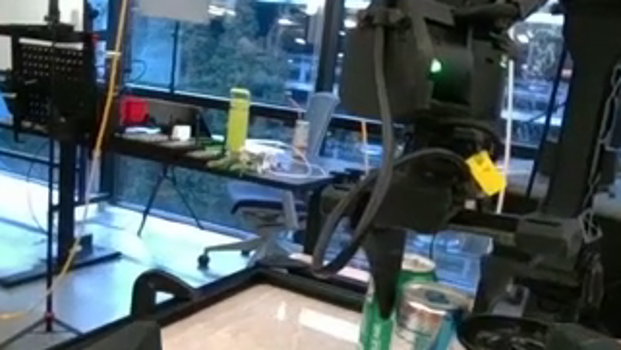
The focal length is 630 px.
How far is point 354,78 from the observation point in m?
0.387

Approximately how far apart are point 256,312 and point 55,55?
204.3 centimetres

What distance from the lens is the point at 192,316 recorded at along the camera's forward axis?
2.264 feet

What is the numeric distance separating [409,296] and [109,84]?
7.277ft

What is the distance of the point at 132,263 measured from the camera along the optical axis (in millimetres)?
3245

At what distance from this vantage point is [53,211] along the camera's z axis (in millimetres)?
2865

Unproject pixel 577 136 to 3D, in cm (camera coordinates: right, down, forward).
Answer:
(25.6, -3.6, 62.2)

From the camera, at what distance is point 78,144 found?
99.54 inches

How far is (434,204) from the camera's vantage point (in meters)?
0.390

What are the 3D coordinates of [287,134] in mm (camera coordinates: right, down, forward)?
(-133, -217, 3522)

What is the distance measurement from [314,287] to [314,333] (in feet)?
0.413

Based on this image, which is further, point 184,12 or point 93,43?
point 184,12

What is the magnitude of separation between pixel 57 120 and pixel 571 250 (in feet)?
7.936

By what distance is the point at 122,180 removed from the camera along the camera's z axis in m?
3.858

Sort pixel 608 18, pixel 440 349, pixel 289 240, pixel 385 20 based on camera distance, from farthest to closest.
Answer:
pixel 289 240
pixel 608 18
pixel 440 349
pixel 385 20

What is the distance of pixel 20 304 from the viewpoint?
254.8 centimetres

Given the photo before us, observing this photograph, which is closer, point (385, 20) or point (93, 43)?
point (385, 20)

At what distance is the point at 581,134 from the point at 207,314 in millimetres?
433

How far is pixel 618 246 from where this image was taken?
936mm

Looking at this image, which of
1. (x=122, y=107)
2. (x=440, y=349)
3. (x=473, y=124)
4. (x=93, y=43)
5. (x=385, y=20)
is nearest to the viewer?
(x=385, y=20)

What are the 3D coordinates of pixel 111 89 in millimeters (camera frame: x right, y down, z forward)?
(-771, -325, 2429)

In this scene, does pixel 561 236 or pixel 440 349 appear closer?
pixel 561 236

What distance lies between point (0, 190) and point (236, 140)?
7.357 feet
